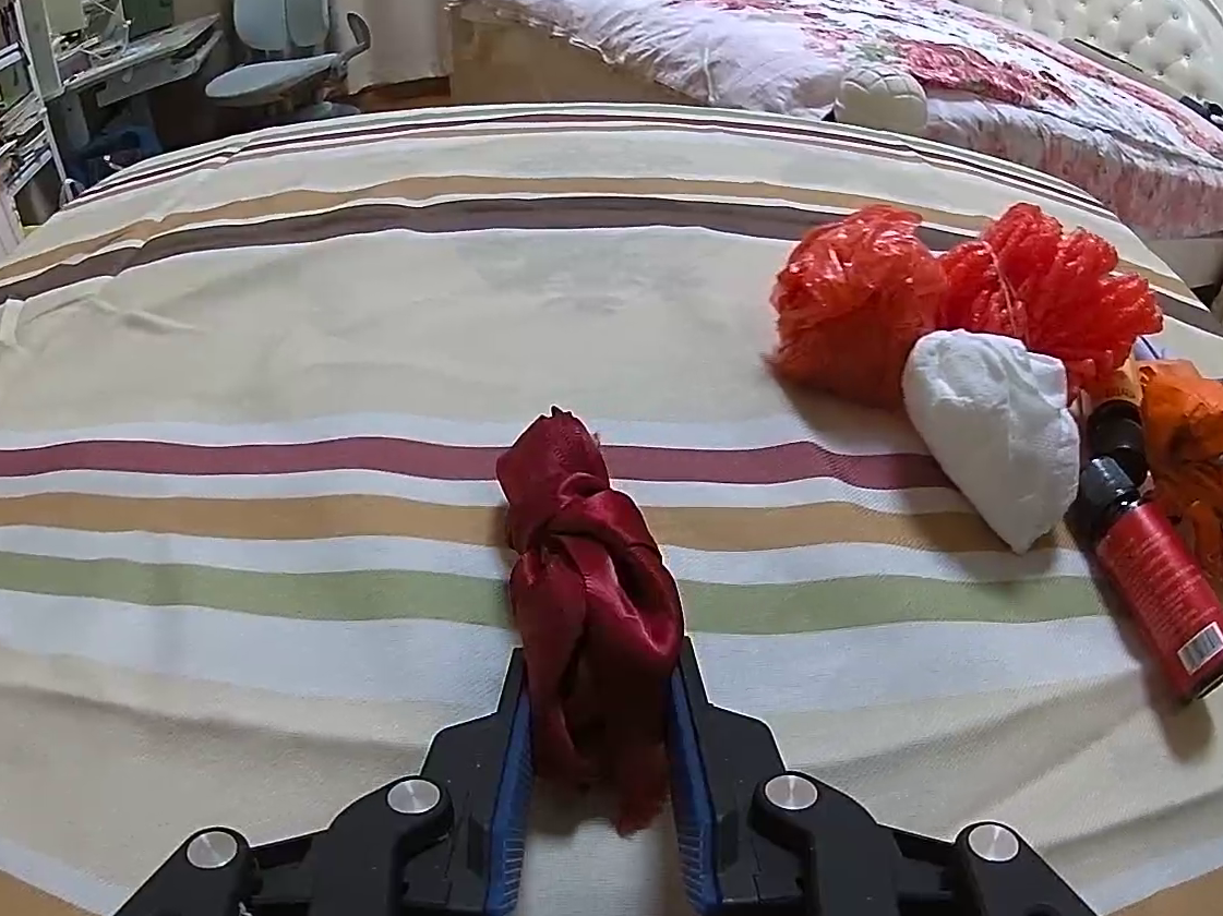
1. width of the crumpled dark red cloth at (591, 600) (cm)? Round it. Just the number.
3
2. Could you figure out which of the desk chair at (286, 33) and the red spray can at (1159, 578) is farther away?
desk chair
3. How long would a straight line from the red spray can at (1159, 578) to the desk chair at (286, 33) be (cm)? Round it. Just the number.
256
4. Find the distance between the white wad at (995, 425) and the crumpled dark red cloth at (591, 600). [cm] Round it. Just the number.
10
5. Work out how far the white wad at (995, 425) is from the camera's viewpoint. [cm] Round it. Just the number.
13
